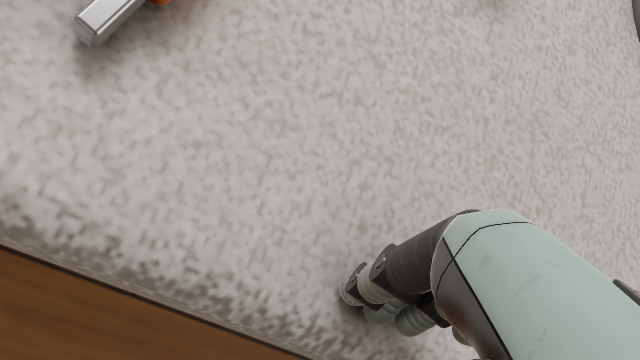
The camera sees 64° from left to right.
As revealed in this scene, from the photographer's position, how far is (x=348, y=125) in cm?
23.7

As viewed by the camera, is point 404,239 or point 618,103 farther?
point 618,103

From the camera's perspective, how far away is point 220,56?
212 millimetres

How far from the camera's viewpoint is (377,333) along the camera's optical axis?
0.758 ft

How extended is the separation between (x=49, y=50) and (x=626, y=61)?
1.147ft

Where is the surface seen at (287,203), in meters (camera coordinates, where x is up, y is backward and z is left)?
(-0.010, -0.218, 0.014)

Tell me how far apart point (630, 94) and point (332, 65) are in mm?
231

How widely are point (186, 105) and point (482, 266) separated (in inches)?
5.34

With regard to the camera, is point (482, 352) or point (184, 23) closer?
point (482, 352)

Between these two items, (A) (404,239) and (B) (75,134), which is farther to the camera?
(A) (404,239)

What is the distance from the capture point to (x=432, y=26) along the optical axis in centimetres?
26.9

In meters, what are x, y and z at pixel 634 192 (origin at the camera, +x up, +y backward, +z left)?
(-0.008, -0.333, -0.205)

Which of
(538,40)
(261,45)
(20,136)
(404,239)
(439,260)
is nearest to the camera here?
(439,260)

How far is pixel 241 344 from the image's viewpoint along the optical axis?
3.242ft

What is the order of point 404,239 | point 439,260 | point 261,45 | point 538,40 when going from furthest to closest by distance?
point 538,40 > point 404,239 > point 261,45 > point 439,260

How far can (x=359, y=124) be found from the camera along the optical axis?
0.24 m

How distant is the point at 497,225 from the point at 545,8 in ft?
0.80

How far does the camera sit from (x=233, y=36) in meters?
0.22

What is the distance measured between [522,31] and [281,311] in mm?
217

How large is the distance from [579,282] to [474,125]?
18.7 centimetres

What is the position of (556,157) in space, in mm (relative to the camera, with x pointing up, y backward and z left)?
(13, -302, -140)

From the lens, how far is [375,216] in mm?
237

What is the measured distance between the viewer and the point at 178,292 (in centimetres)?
20.1
